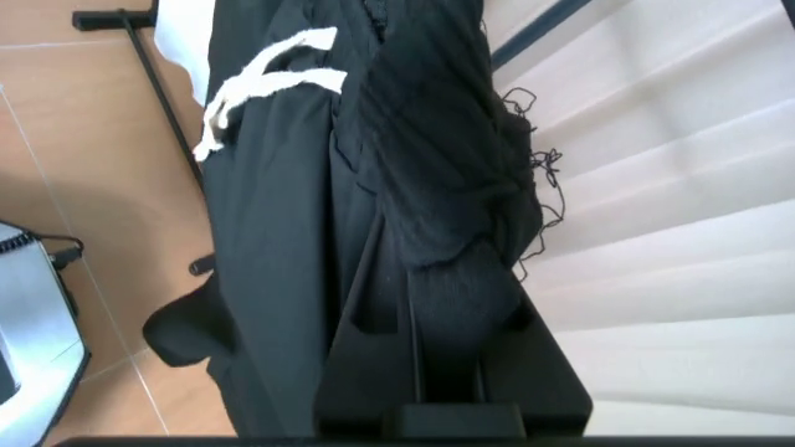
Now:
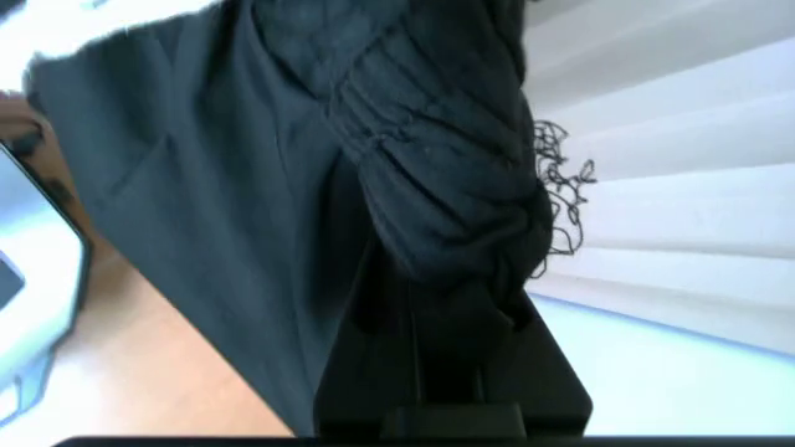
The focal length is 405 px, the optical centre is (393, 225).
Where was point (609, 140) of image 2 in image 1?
[560, 296]
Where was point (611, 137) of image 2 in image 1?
[562, 293]
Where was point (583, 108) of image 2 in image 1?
[537, 269]
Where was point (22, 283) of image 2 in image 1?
[18, 388]
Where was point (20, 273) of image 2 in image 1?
[18, 379]
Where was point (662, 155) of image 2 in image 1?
[603, 310]
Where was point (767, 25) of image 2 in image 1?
[654, 217]
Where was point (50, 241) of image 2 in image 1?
[55, 349]
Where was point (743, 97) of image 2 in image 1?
[652, 266]
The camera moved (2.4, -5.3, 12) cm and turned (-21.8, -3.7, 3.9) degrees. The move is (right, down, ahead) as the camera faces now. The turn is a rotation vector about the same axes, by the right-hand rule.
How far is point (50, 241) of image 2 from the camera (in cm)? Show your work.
Same point in image 1: (55, 349)
Lens distortion: small
Corrected for the turn = (55, 349) rotated by (21.8, 3.7, -3.9) degrees = (115, 209)
Shift in x = 115 - 50 = 65 px
Pixels from centre = 115 - 393 = -278 px
Depth = (focal length × move right - pixels from centre × move ahead) / shift = (405 × 2.4 - (-278) × 12) / 65 = (972 - (-3336)) / 65 = 4308 / 65 = 66.3 cm
